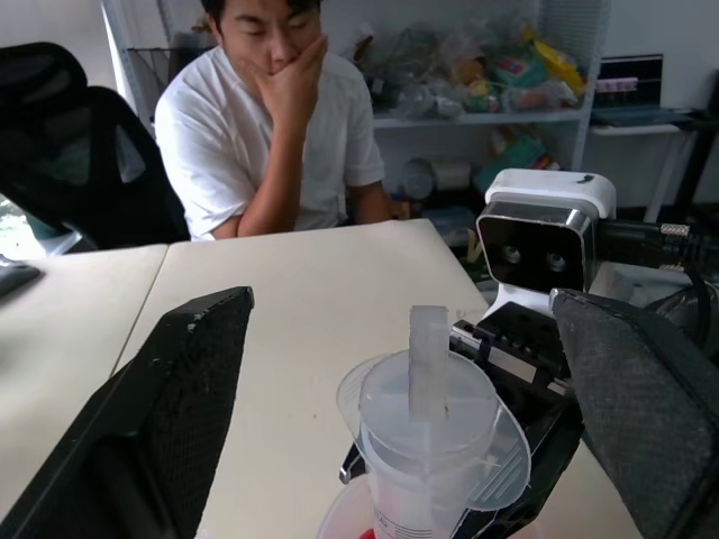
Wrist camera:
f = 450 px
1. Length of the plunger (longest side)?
0.03 meters
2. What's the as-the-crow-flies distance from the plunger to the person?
0.78 meters
